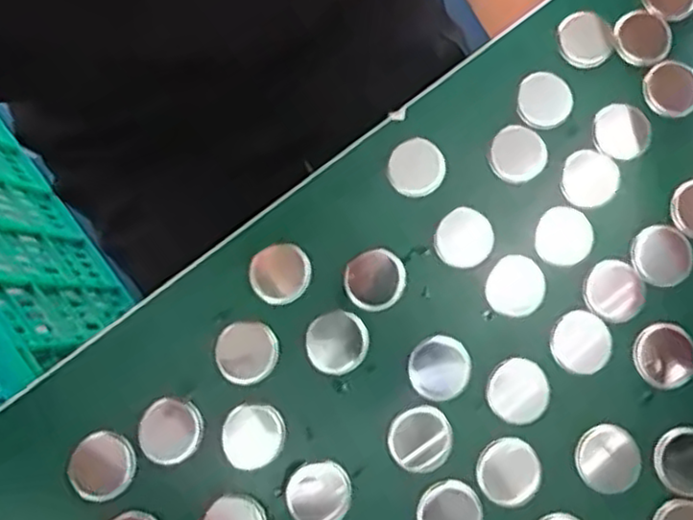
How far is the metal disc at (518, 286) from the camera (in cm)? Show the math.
Edges: (515, 254), (515, 317)
Physical span ≈ 3.2 cm
Apparent span = 317 − 254 = 63 px
Focal length ≈ 710 px
Depth = focal length × physical span ÷ apparent span = 710 × 3.2 ÷ 63 = 36.1 cm
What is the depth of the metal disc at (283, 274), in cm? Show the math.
Edges: (248, 274), (311, 274)
Physical span ≈ 3.3 cm
Apparent span = 311 − 248 = 63 px
Depth = focal length × physical span ÷ apparent span = 710 × 3.3 ÷ 63 = 37.2 cm
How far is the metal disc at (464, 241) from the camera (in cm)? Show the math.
Edges: (464, 207), (464, 269)
Physical span ≈ 3.2 cm
Apparent span = 269 − 207 = 62 px
Depth = focal length × physical span ÷ apparent span = 710 × 3.2 ÷ 62 = 36.6 cm
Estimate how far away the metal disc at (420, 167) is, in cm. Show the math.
Edges: (417, 137), (417, 197)
Physical span ≈ 3.2 cm
Apparent span = 197 − 137 = 60 px
Depth = focal length × physical span ÷ apparent span = 710 × 3.2 ÷ 60 = 37.9 cm
